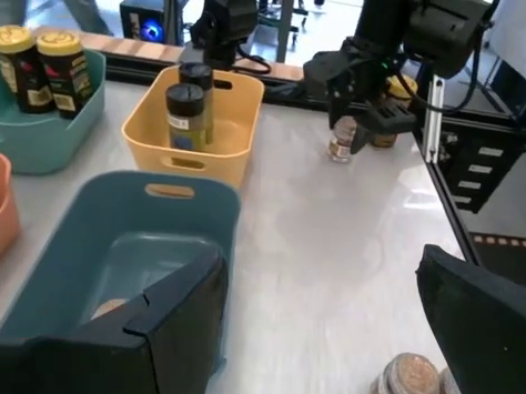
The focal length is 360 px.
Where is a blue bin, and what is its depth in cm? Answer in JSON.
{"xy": [133, 232], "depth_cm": 37.5}
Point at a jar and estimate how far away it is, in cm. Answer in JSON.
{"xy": [10, 39], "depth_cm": 44.1}
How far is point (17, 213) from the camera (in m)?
0.352
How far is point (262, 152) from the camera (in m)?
0.532
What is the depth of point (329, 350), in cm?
32.7
